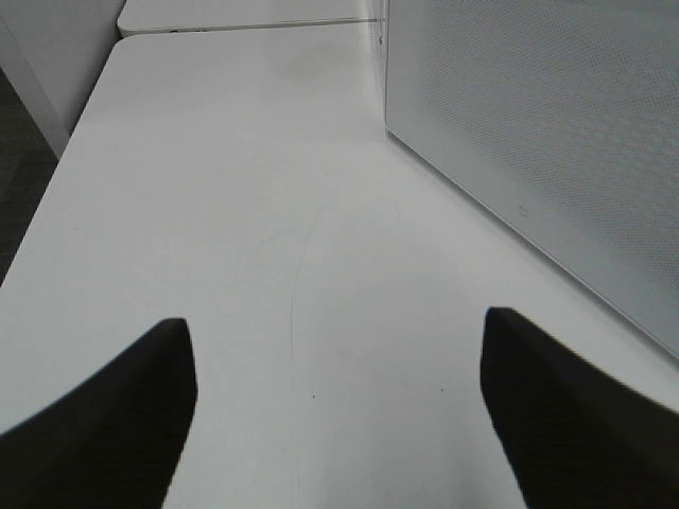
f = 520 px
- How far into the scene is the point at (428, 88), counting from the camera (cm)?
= 45
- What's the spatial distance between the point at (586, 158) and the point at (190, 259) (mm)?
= 317
